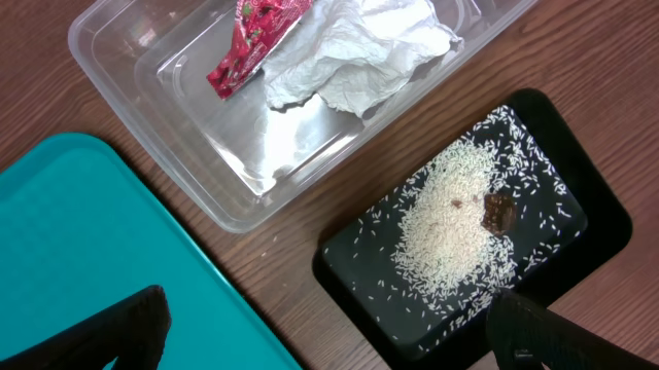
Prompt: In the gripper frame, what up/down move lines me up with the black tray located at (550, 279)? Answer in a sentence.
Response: You'd move 163 mm down.

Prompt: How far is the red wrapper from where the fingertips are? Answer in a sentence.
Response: It measures 265 mm.

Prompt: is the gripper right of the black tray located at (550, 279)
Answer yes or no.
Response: no

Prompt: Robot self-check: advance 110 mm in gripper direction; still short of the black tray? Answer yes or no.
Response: yes

